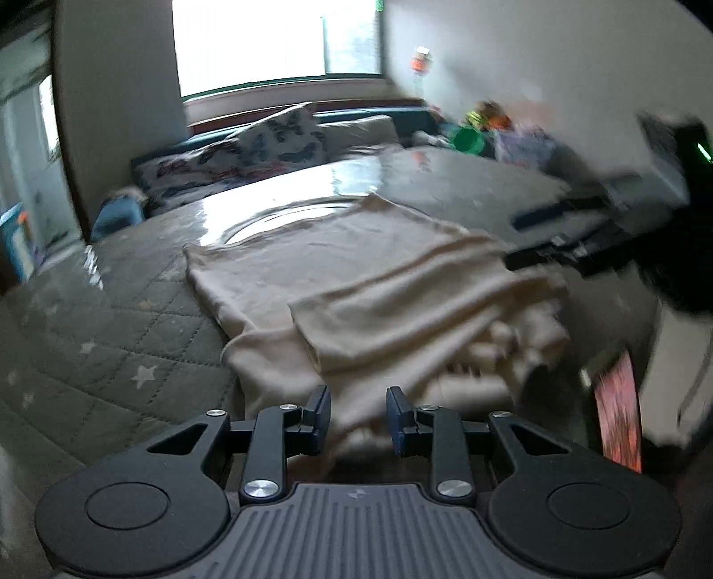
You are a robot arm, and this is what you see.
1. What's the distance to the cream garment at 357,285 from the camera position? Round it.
~26 cm
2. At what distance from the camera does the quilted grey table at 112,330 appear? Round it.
~25 cm
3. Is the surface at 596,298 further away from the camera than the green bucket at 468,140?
no
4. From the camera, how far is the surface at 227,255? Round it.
~35 cm
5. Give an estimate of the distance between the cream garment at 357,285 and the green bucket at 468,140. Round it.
~238 cm
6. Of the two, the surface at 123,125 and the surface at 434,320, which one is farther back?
the surface at 123,125
